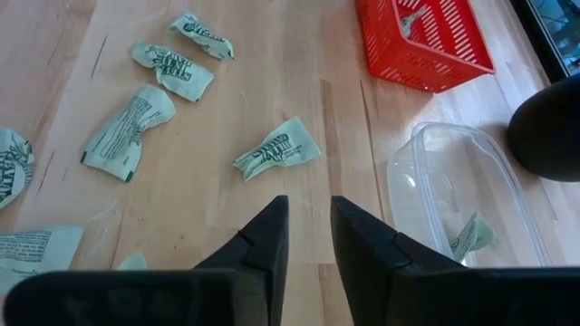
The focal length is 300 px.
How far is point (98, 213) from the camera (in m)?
0.16
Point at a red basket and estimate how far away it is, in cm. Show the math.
Location: (430, 62)
Edges: (365, 46), (485, 46)
Size in the image = 485 − 365 = 120 px
Actual size ≈ 11.5 cm
Depth = focal length × actual size / size in the image = 300 × 11.5 / 120 = 28.8 cm
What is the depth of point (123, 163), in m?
0.17
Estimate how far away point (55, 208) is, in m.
0.15
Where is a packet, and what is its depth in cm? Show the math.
Location: (111, 154)
Edges: (103, 170), (158, 89)
Size in the image = √((158 − 103)² + (170 − 89)²) = 98 px
Actual size ≈ 5.9 cm
Depth = focal length × actual size / size in the image = 300 × 5.9 / 98 = 18.1 cm
